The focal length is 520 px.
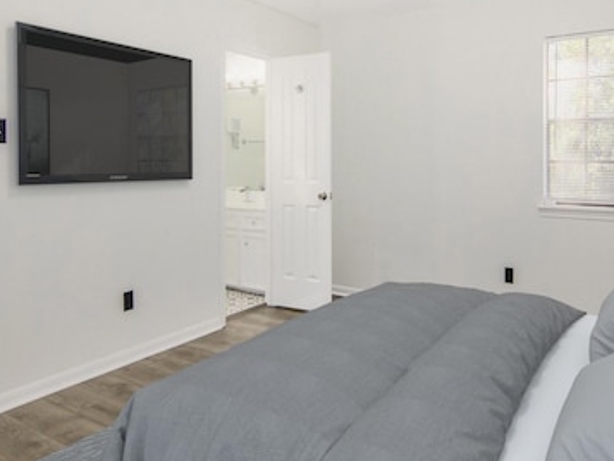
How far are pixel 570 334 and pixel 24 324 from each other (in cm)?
270

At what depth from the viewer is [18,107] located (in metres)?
2.81

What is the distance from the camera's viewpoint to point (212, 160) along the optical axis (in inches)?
154

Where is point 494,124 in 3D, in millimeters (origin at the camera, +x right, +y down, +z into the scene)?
(1473, -830, 3925)

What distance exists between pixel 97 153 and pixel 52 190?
326 millimetres

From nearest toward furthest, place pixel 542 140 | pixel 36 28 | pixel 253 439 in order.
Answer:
pixel 253 439 → pixel 36 28 → pixel 542 140

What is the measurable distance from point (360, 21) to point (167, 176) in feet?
7.51

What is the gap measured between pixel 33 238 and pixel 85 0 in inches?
54.1

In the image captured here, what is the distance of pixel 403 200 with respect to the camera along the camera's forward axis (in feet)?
14.7

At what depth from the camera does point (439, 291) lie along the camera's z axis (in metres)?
2.45

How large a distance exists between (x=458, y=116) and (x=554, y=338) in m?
2.47

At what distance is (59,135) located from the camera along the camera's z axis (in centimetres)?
298

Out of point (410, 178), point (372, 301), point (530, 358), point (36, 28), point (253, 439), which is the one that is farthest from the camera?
point (410, 178)

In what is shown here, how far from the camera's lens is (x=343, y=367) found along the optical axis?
5.38 feet

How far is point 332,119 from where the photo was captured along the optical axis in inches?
187

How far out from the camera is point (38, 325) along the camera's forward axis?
3.05 m

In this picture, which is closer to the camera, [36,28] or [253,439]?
[253,439]

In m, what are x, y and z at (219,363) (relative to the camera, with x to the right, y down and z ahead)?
(-0.27, 0.42, 1.78)

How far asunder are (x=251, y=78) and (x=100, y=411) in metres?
3.70

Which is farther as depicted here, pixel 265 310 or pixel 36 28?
pixel 265 310

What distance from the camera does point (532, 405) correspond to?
1.60 metres

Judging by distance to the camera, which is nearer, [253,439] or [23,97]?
[253,439]

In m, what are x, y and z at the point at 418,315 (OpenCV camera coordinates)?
(0.44, 0.32, 2.06)
